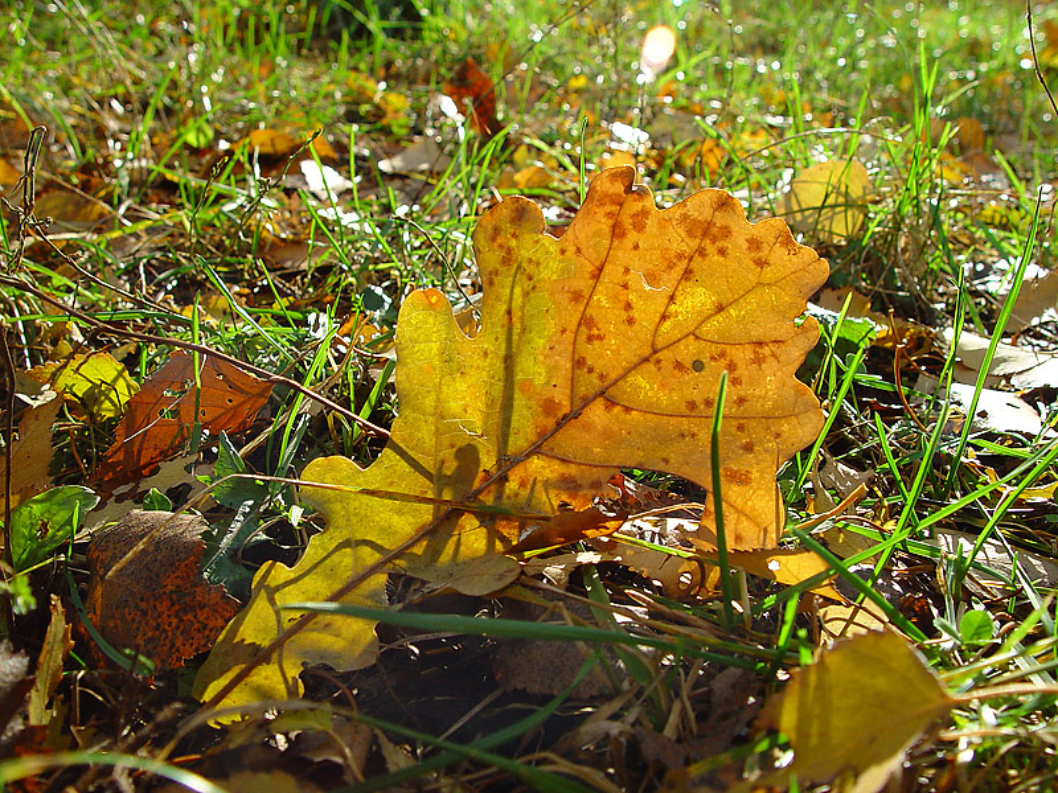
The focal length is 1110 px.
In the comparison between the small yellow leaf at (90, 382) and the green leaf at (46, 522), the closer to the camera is the green leaf.
